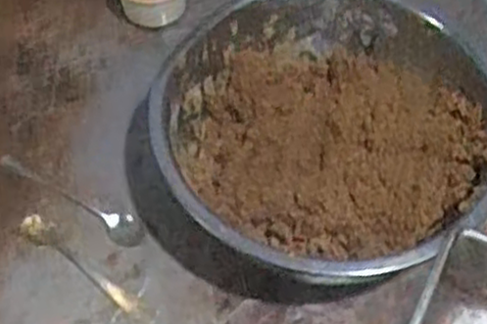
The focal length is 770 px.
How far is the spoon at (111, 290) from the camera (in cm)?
76.8
